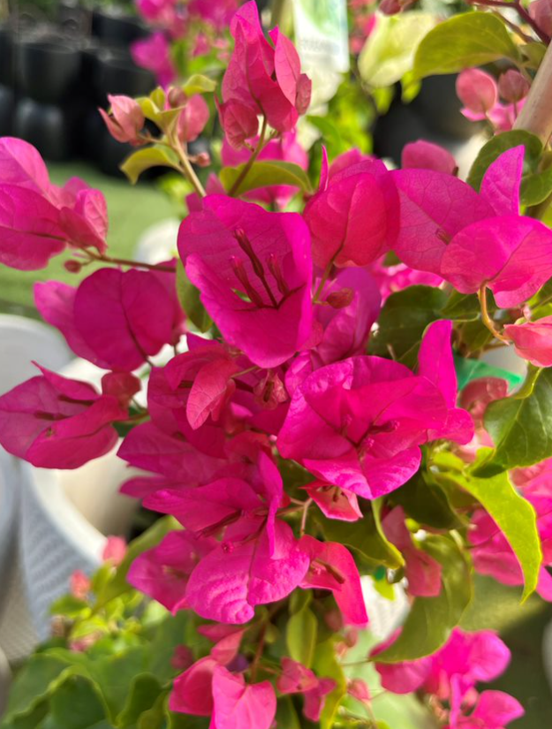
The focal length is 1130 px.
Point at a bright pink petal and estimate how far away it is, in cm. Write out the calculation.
Location: (245, 576)
Edge pixels: (189, 604), (300, 550)
Size in pixels = sqrt((300 - 189)^2 + (604 - 550)^2) = 123 px
True size ≈ 3.3 cm
Distance from the camera = focal length * true size / size in pixels = 1130 * 3.3 / 123 = 30.3 cm
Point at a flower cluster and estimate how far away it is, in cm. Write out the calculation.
Location: (457, 679)
Edge pixels: (374, 660), (523, 710)
Size in pixels = sqrt((523 - 374)^2 + (710 - 660)^2) = 157 px
True size ≈ 5.9 cm
Distance from the camera = focal length * true size / size in pixels = 1130 * 5.9 / 157 = 42.5 cm
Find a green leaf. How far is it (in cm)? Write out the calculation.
Location: (510, 521)
Edge pixels: (486, 478), (538, 580)
Size in pixels = sqrt((538 - 486)^2 + (580 - 478)^2) = 114 px
True size ≈ 3.1 cm
Distance from the camera = focal length * true size / size in pixels = 1130 * 3.1 / 114 = 30.7 cm
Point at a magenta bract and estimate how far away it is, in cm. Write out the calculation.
Location: (253, 273)
Edge pixels: (212, 195), (290, 356)
Size in pixels = sqrt((290 - 212)^2 + (356 - 195)^2) = 179 px
True size ≈ 4.5 cm
Distance from the camera = focal length * true size / size in pixels = 1130 * 4.5 / 179 = 28.4 cm
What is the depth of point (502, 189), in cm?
27.9
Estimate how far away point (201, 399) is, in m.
0.287
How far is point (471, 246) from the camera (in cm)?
27.9
